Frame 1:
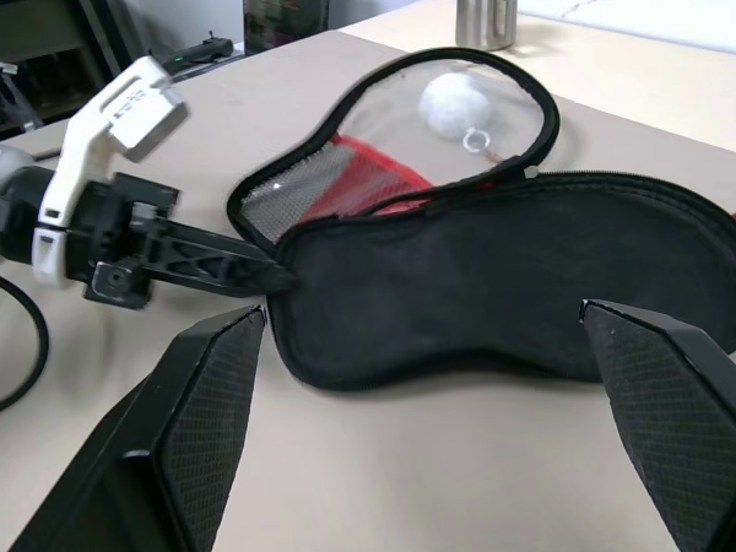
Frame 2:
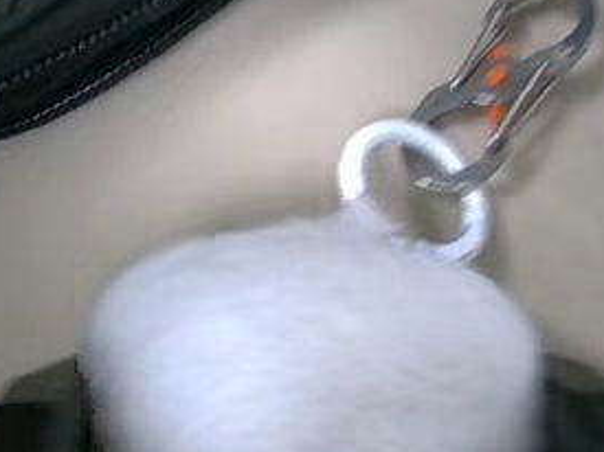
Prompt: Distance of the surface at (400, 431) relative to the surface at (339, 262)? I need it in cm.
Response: Straight line: 1.8 cm.

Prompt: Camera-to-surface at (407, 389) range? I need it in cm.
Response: Depth: 8.0 cm.

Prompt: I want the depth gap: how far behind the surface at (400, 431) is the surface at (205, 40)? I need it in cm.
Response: Around 5.4 cm, I think.

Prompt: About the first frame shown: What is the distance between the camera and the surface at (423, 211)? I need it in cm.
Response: Looks like 31.7 cm.

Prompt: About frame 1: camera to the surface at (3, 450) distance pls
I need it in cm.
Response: I'd estimate 24.9 cm.

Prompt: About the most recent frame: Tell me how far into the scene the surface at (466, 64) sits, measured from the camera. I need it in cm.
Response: Estimated at 11.4 cm.

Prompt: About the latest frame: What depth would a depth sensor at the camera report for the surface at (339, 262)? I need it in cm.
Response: That's 8.7 cm.

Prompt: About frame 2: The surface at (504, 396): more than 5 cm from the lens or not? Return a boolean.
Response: True

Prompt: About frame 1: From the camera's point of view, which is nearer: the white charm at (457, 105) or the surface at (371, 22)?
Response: I'd say the white charm at (457, 105).

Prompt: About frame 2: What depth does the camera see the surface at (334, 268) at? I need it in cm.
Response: Maybe 8.6 cm.

